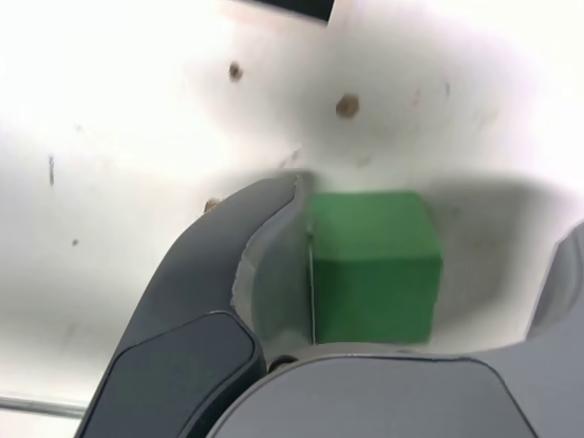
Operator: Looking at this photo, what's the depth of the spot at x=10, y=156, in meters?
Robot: 0.153
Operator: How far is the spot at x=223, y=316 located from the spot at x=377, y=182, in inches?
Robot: 3.7
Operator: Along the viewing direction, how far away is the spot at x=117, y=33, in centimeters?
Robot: 12.8
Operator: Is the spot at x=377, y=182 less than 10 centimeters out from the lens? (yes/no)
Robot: no
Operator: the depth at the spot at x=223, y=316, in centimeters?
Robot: 7.5
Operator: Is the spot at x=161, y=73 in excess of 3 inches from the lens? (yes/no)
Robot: yes
